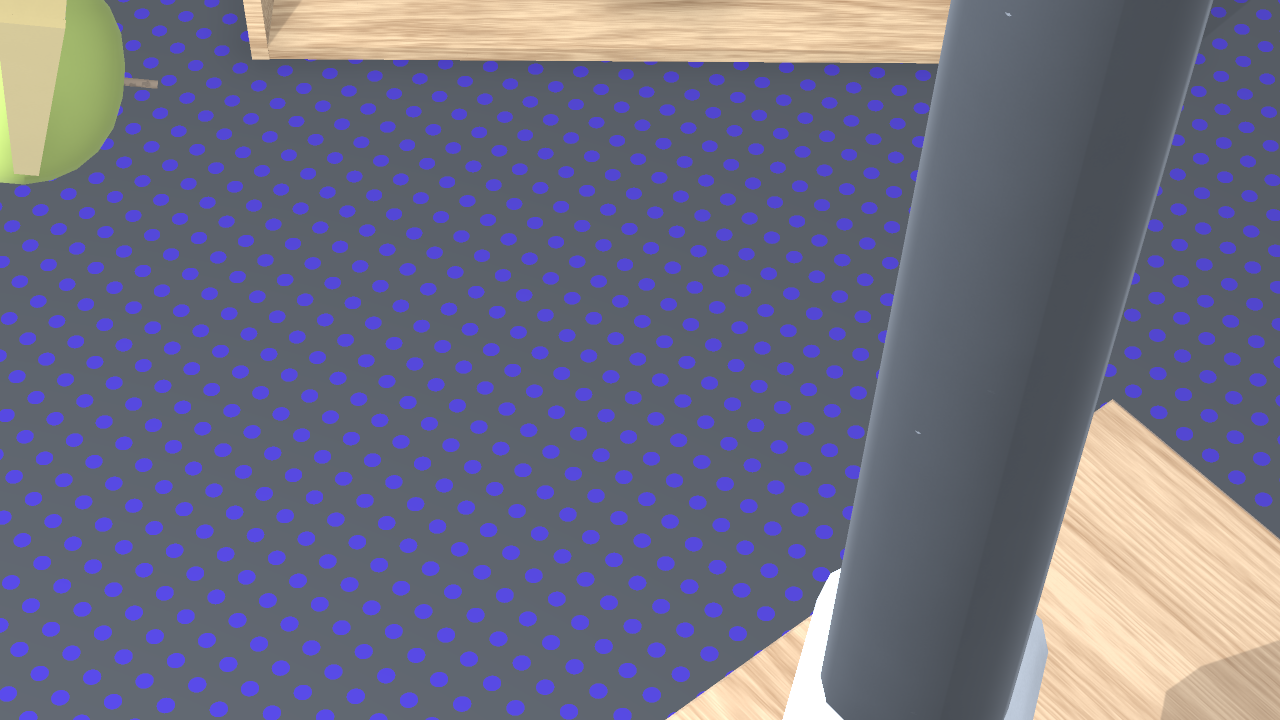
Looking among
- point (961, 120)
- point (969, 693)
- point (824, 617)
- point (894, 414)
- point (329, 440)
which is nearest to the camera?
point (961, 120)

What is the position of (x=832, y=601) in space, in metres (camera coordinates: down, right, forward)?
(0.085, 0.068, 1.075)

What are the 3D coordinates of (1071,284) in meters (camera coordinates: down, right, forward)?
(-0.020, 0.117, 0.825)

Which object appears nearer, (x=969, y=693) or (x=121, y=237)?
(x=969, y=693)

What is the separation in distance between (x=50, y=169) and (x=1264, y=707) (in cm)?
55.2

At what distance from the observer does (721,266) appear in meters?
2.15

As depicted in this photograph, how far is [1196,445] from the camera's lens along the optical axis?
2050 millimetres

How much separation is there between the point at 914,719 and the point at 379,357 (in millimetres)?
1142

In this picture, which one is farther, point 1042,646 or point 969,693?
point 1042,646

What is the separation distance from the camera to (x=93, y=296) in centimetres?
214.3

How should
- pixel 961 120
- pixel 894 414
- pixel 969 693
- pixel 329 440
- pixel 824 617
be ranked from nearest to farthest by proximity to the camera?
pixel 961 120 < pixel 894 414 < pixel 969 693 < pixel 824 617 < pixel 329 440

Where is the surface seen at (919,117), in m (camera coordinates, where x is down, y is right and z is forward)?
(-0.179, 0.206, 2.244)

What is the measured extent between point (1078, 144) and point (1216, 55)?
1.55 meters

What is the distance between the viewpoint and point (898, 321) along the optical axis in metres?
0.88

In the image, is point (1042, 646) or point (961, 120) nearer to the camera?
point (961, 120)

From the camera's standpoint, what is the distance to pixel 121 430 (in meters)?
2.07

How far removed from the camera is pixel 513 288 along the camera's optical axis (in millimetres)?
2144

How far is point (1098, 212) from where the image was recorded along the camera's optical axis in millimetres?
802

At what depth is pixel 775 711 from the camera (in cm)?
120.6

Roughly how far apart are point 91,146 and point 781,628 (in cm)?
110.4

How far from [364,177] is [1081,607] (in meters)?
1.07

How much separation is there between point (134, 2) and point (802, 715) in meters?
1.42

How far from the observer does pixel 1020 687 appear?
1055 millimetres
